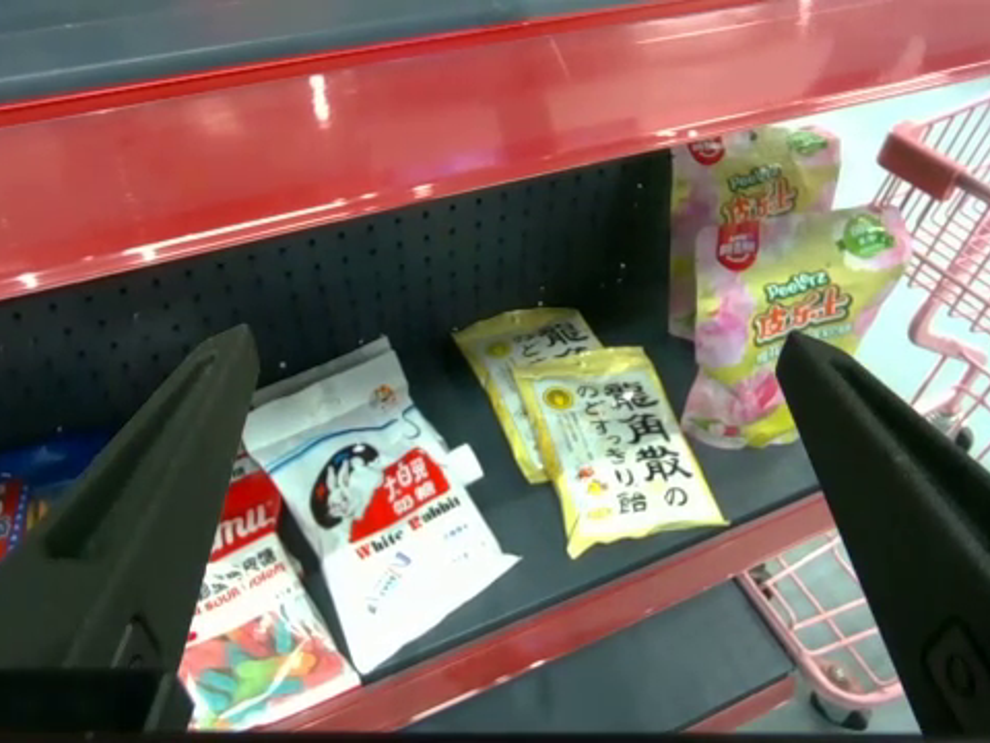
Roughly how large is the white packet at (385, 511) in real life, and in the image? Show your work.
Real size ≈ 21.1 cm
Opposite edges: (319, 381), (440, 620)
Size in pixels = √((440 − 319)² + (620 − 381)²) = 268 px
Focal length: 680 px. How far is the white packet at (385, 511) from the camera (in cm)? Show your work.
Depth = focal length × real size ÷ size in pixels = 680 × 21.1 ÷ 268 = 53.5 cm
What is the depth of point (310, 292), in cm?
57.7
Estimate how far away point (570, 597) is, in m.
0.51
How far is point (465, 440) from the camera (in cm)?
59.3
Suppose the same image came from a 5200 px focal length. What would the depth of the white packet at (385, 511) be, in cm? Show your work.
Depth = focal length × real size ÷ size in pixels = 5200 × 21.1 ÷ 268 = 409.4 cm
